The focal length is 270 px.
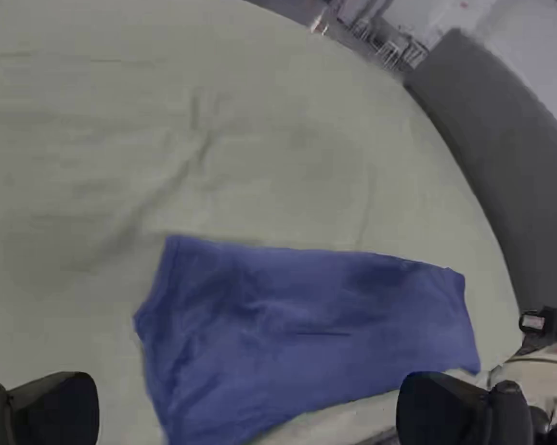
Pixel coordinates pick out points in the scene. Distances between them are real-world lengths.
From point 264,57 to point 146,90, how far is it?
384mm

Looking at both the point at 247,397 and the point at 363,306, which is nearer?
the point at 247,397

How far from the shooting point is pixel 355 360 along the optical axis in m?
0.288

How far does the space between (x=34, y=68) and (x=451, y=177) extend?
1.200 meters

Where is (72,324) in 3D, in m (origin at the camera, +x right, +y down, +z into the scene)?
(-0.168, 0.083, 0.171)

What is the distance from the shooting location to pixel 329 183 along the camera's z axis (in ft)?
1.446

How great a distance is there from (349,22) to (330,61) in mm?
6217

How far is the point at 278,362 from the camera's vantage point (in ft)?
0.784

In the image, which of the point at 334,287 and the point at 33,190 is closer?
the point at 33,190

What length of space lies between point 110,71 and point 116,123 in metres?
0.138

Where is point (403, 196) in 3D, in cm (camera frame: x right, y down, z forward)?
(27.2, -5.9, 56.4)

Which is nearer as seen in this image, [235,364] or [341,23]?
[235,364]

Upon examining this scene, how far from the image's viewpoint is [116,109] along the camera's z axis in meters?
0.308

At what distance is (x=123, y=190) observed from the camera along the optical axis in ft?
0.843

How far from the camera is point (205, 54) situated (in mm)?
497

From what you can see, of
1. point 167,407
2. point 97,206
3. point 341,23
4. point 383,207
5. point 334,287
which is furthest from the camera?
point 341,23

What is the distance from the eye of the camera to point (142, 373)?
18.2 cm

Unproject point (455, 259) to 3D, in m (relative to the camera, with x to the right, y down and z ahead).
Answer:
(0.427, 0.081, 0.573)

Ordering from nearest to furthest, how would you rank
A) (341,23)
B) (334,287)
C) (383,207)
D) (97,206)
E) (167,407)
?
1. (167,407)
2. (97,206)
3. (334,287)
4. (383,207)
5. (341,23)

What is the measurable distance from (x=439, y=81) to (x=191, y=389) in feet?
5.238

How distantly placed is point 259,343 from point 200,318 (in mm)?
61

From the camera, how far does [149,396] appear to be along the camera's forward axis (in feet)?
0.573

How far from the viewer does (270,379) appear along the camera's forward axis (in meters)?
0.226
